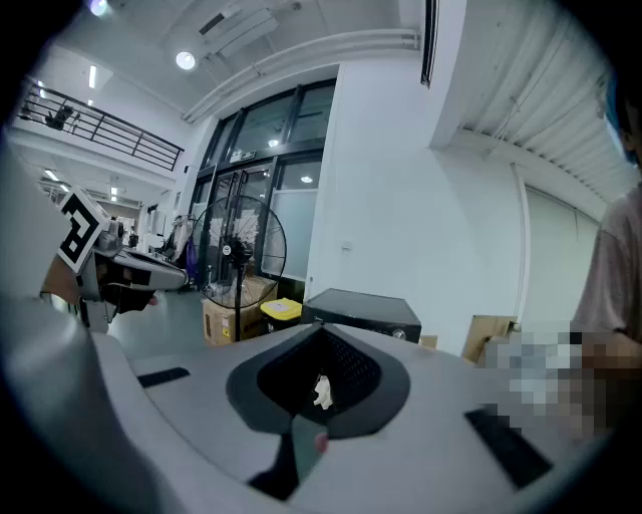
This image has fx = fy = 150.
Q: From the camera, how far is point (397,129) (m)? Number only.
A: 1.29
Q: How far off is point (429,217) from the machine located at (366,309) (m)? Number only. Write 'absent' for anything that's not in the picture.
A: 1.05
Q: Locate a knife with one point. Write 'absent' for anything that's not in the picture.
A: absent
